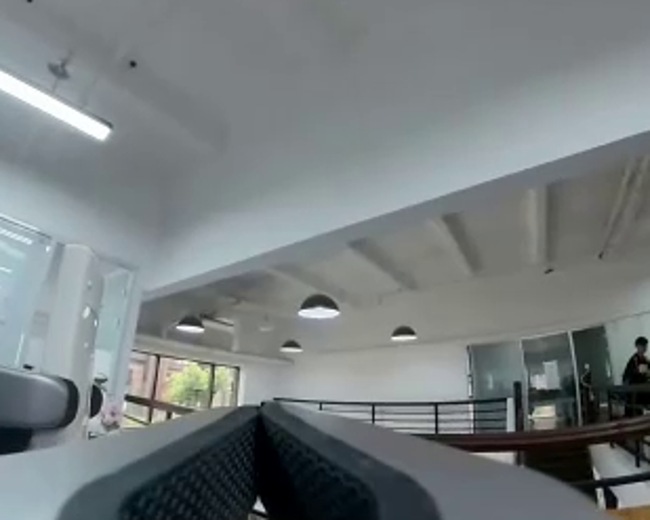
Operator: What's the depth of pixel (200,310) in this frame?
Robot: 19.7 feet
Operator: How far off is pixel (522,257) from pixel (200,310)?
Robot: 20.6 feet
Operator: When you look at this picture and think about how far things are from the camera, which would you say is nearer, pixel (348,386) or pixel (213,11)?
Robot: pixel (213,11)
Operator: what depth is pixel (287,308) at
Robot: 22.3 feet
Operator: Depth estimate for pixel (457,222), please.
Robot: 15.8 feet
